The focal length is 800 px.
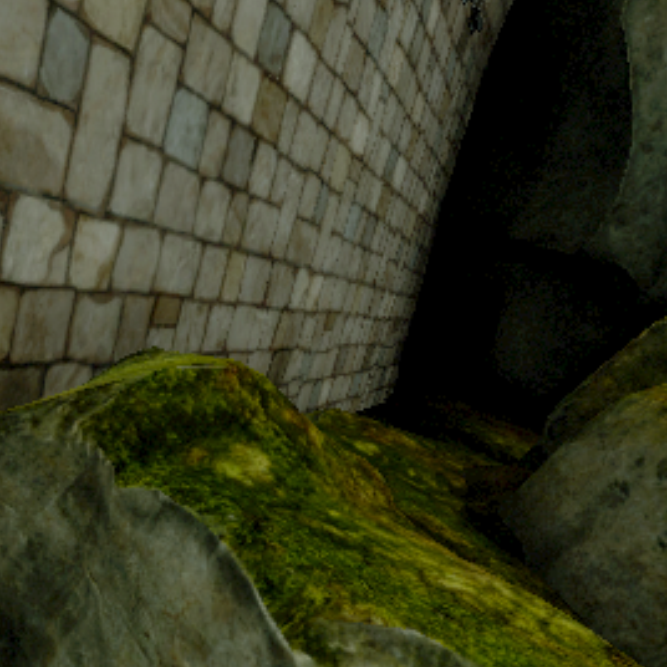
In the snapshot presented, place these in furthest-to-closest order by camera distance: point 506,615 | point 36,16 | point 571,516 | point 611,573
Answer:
point 571,516 > point 611,573 > point 36,16 > point 506,615

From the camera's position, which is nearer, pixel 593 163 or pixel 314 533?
pixel 314 533

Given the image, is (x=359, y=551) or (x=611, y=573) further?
(x=611, y=573)

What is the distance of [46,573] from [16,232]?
1.45 metres

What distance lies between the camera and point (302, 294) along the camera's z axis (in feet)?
23.9

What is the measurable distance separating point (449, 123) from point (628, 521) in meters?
8.12

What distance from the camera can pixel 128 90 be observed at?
12.4 feet

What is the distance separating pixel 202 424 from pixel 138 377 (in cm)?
32

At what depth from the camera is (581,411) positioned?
583 centimetres

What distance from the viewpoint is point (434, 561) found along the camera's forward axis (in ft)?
8.78

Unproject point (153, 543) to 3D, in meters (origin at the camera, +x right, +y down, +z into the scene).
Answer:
(-0.52, 0.61, 2.19)

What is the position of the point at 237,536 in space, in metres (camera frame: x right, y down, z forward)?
(-0.25, 0.53, 1.99)

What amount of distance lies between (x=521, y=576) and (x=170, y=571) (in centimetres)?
272

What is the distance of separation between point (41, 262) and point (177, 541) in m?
1.76

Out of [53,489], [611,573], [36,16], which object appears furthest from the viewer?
[611,573]

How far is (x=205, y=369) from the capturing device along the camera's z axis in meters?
3.18

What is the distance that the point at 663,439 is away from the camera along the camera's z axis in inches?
176

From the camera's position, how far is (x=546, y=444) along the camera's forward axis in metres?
5.72

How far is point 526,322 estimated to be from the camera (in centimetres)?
1182

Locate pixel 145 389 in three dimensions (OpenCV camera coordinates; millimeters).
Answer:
(-713, 219, 2942)

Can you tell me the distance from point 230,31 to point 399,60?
384 centimetres

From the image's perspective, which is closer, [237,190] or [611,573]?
[611,573]

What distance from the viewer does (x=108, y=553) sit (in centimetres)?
235
